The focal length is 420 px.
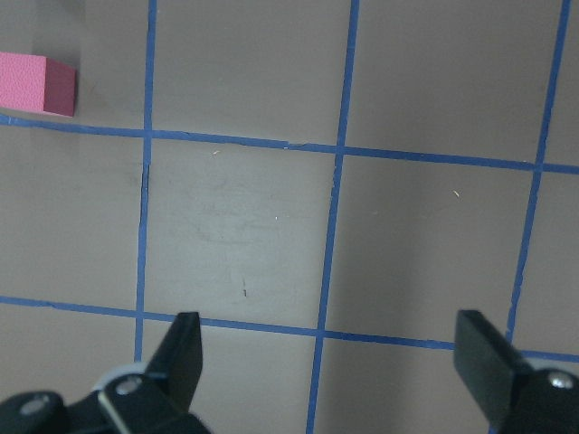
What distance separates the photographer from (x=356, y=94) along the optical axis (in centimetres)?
50.7

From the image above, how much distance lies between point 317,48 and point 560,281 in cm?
41.5

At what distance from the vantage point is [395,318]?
0.544 m

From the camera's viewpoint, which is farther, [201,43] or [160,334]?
[160,334]

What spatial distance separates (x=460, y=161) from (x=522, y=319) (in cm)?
21.8

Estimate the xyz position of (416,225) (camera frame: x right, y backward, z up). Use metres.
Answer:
(0.148, -0.526, -0.012)

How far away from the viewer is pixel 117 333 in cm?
56.5

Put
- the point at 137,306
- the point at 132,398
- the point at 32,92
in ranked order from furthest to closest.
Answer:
the point at 137,306 → the point at 32,92 → the point at 132,398

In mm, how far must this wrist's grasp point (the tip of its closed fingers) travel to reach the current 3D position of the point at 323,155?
378

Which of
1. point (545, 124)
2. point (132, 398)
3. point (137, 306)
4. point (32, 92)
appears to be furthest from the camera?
point (137, 306)

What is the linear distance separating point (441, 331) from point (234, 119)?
37.5 centimetres

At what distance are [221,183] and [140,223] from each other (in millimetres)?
117

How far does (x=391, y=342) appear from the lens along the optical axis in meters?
0.549

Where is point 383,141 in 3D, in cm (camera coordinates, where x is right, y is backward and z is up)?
(10.4, -51.3, 9.0)

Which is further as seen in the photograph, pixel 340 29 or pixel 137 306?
pixel 137 306

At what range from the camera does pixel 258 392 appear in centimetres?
56.7

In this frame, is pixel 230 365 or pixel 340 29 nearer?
pixel 340 29

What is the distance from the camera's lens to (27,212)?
0.547m

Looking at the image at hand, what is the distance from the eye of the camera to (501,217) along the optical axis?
0.519 metres

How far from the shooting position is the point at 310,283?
54.3 centimetres

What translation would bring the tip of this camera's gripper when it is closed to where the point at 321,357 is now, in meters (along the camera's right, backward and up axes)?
(0.021, -0.397, -0.148)

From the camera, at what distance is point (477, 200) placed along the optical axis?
517 millimetres

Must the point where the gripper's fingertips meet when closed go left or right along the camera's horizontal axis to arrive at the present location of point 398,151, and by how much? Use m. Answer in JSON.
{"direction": "right", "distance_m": 0.112}

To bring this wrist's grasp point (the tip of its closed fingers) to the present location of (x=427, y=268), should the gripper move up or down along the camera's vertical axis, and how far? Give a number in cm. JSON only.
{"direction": "down", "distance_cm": 2.9}

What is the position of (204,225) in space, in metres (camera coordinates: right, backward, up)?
(-0.117, -0.539, -0.013)

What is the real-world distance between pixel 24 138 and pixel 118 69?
5.95 inches

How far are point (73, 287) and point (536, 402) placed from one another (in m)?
0.586
